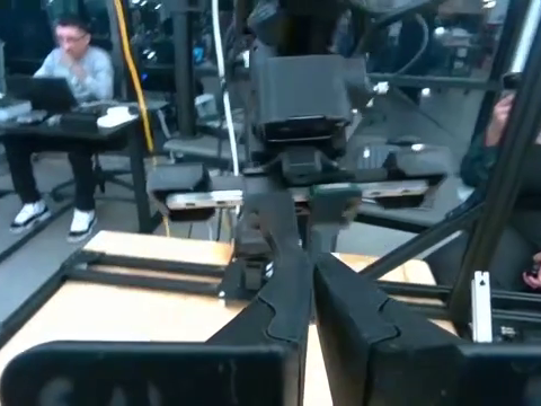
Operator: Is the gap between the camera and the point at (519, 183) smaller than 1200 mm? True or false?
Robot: true
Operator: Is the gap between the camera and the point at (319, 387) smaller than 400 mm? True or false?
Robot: false
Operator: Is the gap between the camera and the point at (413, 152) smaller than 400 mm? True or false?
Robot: true
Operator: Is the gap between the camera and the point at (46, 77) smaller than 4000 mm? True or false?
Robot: true
